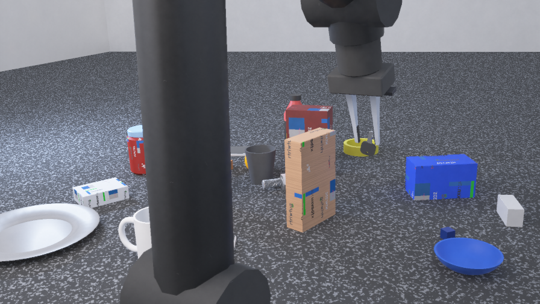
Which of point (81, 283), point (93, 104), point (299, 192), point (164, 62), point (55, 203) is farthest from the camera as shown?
point (93, 104)

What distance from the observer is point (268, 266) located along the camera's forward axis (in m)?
0.808

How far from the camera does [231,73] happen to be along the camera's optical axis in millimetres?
2831

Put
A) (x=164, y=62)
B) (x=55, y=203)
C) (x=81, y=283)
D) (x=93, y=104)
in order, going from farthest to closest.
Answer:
(x=93, y=104)
(x=55, y=203)
(x=81, y=283)
(x=164, y=62)

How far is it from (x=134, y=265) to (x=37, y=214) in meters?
0.576

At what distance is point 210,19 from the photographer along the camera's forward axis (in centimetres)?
43.8

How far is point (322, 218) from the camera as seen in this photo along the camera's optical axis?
3.139 feet

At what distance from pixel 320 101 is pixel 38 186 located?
1152 mm

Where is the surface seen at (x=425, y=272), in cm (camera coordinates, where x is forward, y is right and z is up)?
(77.4, 23.5, -18.1)

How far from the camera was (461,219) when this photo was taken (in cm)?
94.7

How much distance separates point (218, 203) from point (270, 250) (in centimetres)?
39.8

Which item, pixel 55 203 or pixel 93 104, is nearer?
pixel 55 203

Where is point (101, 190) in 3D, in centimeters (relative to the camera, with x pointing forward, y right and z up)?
(107.6, -35.3, -8.0)

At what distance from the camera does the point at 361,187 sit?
1.120 m

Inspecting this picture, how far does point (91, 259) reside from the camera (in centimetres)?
85.0

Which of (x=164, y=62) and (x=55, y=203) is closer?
(x=164, y=62)

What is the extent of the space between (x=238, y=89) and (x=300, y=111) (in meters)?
1.239

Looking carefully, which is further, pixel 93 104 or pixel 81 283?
pixel 93 104

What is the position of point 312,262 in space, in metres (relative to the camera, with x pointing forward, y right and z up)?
(0.814, 0.067, -0.175)

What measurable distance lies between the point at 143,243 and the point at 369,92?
416 millimetres

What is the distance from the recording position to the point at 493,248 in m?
0.789

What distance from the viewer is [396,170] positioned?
1.217 meters

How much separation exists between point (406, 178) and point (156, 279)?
70.5 centimetres
